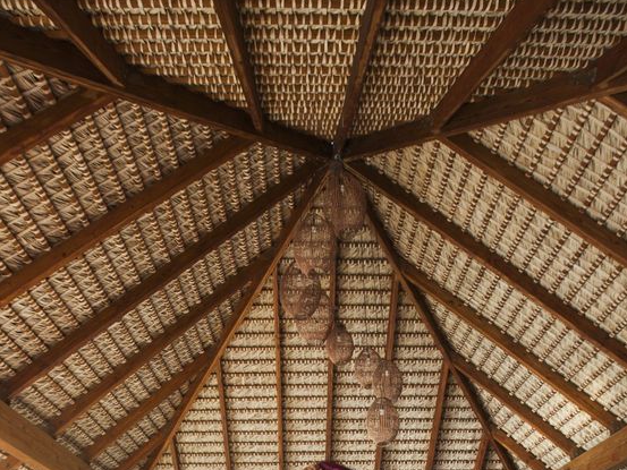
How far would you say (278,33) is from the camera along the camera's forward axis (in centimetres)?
389

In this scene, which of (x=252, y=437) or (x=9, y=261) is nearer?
(x=9, y=261)

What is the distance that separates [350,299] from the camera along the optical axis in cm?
684

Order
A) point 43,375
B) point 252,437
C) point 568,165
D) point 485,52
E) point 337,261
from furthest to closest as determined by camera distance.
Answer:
point 252,437 → point 337,261 → point 43,375 → point 568,165 → point 485,52

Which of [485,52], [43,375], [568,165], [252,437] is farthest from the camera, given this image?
[252,437]

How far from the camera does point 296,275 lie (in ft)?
16.3

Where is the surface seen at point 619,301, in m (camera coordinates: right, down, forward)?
(2.13, 0.47, 5.08)

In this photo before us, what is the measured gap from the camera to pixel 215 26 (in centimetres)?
375

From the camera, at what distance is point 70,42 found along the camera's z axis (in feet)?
12.1

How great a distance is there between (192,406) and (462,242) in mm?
3409

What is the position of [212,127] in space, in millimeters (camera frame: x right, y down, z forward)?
(-596, -636, 4361)

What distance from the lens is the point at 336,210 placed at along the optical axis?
4671 mm

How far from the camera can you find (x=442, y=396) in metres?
7.48

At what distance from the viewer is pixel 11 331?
5.02 m

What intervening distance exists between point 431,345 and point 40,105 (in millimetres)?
4578

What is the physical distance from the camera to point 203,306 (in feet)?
21.0

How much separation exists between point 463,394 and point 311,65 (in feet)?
14.9

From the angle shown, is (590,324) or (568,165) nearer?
(568,165)

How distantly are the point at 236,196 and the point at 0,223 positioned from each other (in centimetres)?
176

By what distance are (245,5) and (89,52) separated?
793mm

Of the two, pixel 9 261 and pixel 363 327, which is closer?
pixel 9 261

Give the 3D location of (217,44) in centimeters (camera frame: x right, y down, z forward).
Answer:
(-51, -100, 389)

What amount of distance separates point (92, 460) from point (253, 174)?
3421mm
